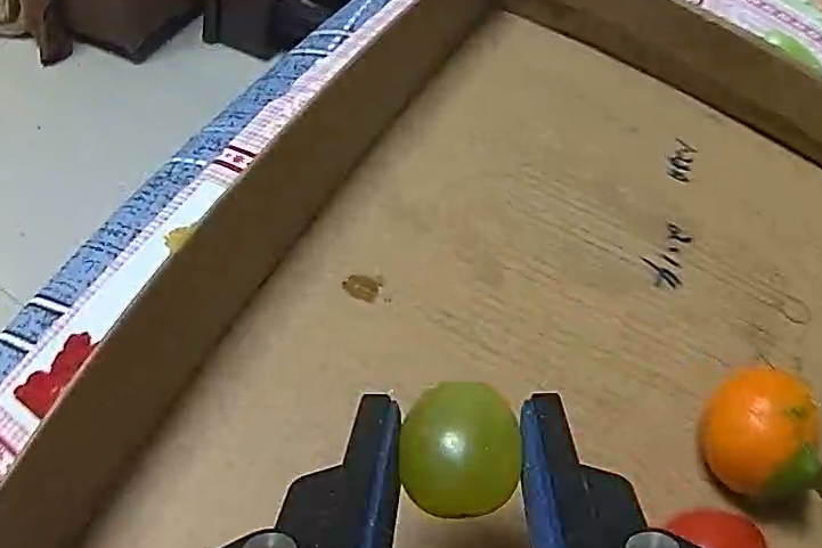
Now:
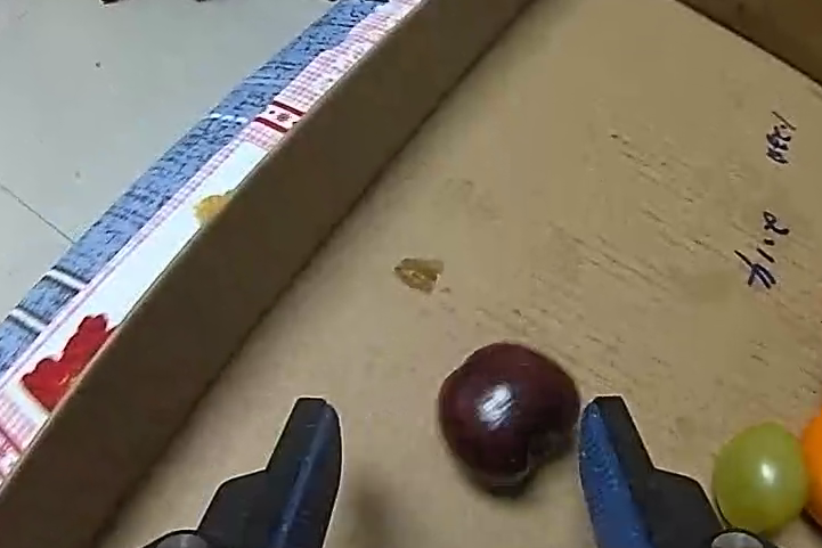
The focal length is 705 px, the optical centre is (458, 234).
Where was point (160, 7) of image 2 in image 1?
[97, 69]
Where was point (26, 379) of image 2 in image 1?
[19, 391]
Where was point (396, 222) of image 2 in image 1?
[341, 244]
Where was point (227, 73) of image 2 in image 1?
[174, 128]
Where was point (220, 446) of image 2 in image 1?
[197, 439]
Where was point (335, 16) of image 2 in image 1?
[280, 70]
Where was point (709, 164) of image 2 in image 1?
[616, 186]
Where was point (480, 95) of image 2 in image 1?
[411, 134]
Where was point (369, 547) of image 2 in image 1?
hidden
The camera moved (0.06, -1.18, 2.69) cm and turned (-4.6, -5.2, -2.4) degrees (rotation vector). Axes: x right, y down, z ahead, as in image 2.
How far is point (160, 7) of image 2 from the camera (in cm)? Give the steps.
Same point in image 1: (97, 69)
Lens distortion: too large to triangulate
Depth by eye: about 136.2 cm
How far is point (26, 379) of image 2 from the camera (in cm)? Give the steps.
Same point in image 1: (19, 391)
Lens distortion: too large to triangulate
Depth by eye: about 15.1 cm
